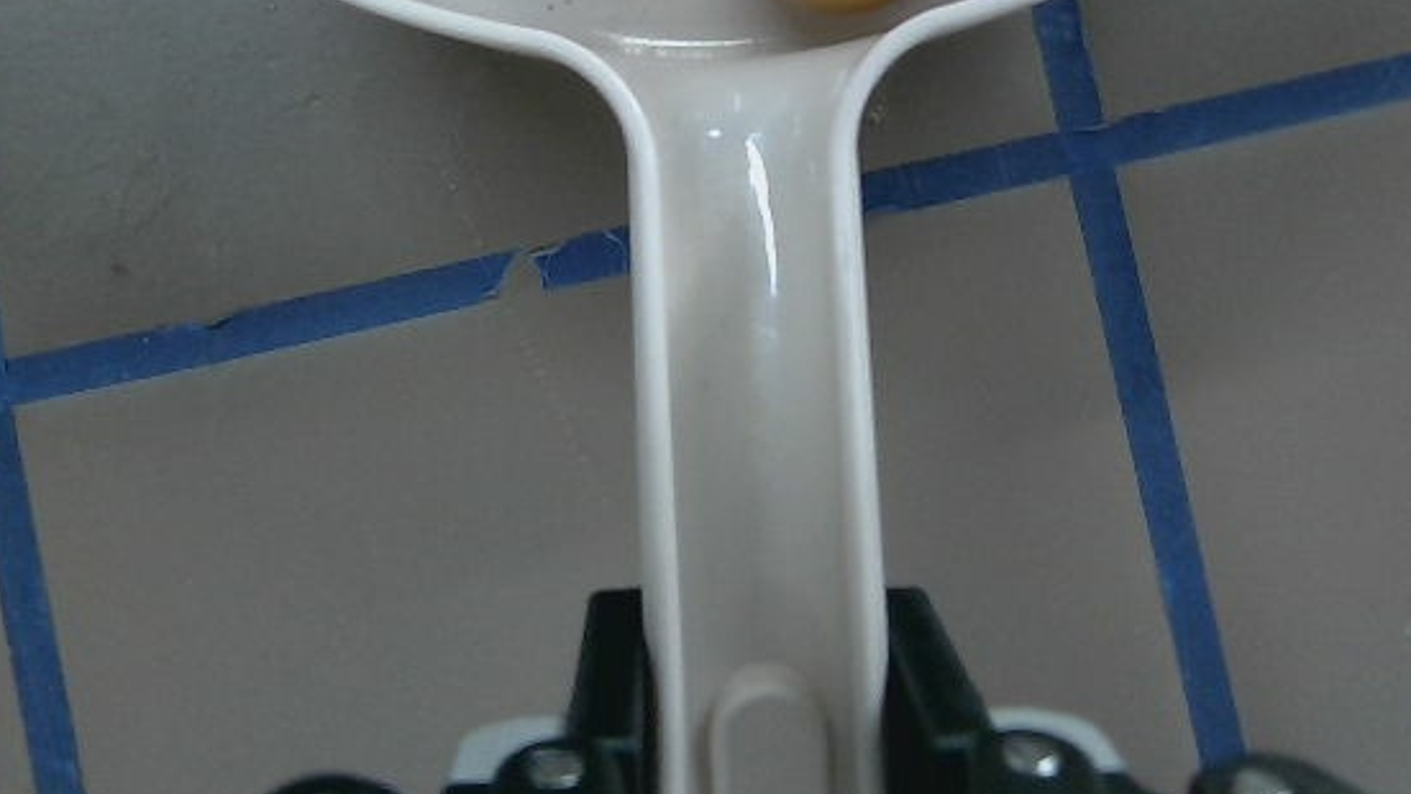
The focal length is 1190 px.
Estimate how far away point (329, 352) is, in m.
0.253
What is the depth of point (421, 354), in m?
0.253
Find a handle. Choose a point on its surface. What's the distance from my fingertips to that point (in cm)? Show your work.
Where the fingertips would meet: at (756, 664), depth ≈ 16.0 cm
Handle: at (751, 313), depth ≈ 14.7 cm
Forward = object depth - fingertip depth = 14.7 - 16.0 = -1.3 cm
Right of the fingertips ≈ -0.2 cm
Down from the fingertips ≈ -4.8 cm
Distance = √(forward² + right² + down²) = √((-1.3)² + (-0.2)² + (-4.8)²) = 5.0 cm
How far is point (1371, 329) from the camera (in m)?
0.258
